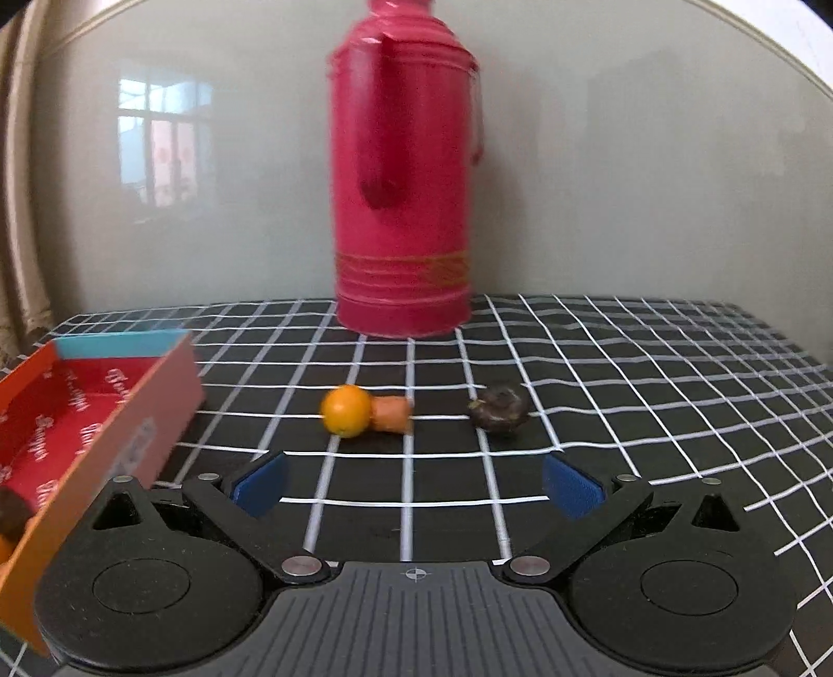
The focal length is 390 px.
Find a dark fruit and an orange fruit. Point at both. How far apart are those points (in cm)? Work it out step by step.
Dark fruit: pixel (501, 408), depth ~ 23.9 cm
Orange fruit: pixel (348, 405), depth ~ 23.1 cm
Offset across the image ~ 9.4 cm
Depth offset = 23.9 - 23.1 = 0.8 cm
Total distance = sqrt(offset across the image**2 + depth offset**2) = sqrt(9.4**2 + 0.8**2) = 9.4 cm
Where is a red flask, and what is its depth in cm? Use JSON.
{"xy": [406, 111], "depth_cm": 28.2}
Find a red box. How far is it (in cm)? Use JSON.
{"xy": [97, 408], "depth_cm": 24.8}
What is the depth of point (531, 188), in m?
0.453
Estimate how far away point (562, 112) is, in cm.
40.6
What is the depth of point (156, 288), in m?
0.495
